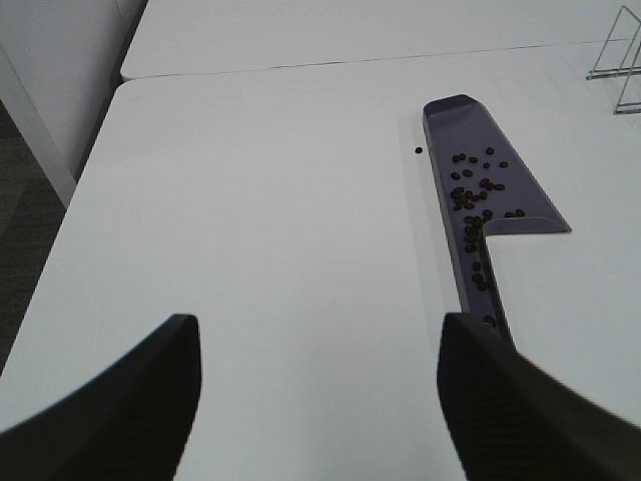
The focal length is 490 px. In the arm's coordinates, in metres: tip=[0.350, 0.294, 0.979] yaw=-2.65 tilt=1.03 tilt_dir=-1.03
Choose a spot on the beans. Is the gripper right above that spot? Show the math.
Beans: at (475, 195)
Spot straight below the gripper: below the picture
Error right in the picture ≈ 0.146 m
Error up in the picture ≈ 0.281 m
Picture right, in the arm's axes = (cos(yaw), sin(yaw)) = (cos(-2.65), sin(-2.65)) = (-0.882, -0.472)
Picture up, in the arm's axes = (-sin(yaw), cos(yaw)) = (0.472, -0.882)
Move = error right · picture right + error up · picture up = 0.146 · (-0.882, -0.472) + 0.281 · (0.472, -0.882) = (0.004, -0.317) m
New position = tip + move = (0.350, 0.294) + (0.004, -0.317) = (0.354, -0.023) m
Length of the move = √(0.004² + (-0.317)²) = 0.317 m
Lined up (within 0.02 m)? 0.317 ≥ 0.02, so no
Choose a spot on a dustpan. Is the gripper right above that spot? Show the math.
Dustpan: at (531, 205)
Spot straight below the gripper: below the picture
Error right in the picture ≈ 0.198 m
Error up in the picture ≈ 0.267 m
Picture right, in the arm's axes = (cos(yaw), sin(yaw)) = (cos(-2.65), sin(-2.65)) = (-0.882, -0.472)
Picture up, in the arm's axes = (-sin(yaw), cos(yaw)) = (0.472, -0.882)
Move = error right · picture right + error up · picture up = 0.198 · (-0.882, -0.472) + 0.267 · (0.472, -0.882) = (-0.049, -0.329) m
New position = tip + move = (0.350, 0.294) + (-0.049, -0.329) = (0.301, -0.035) m
Length of the move = √((-0.049)² + (-0.329)²) = 0.333 m
Lined up (within 0.02 m)? 0.333 ≥ 0.02, so no
